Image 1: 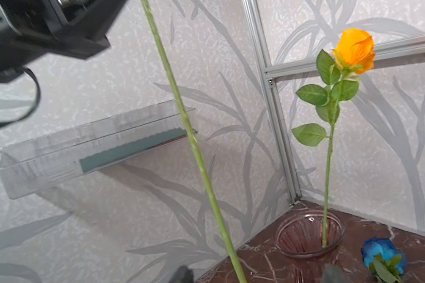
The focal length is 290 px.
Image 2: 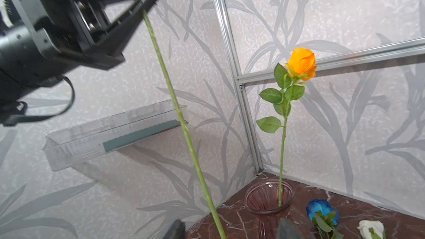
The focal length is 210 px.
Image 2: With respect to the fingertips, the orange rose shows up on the right side of the frame.
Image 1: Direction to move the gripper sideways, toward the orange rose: right.
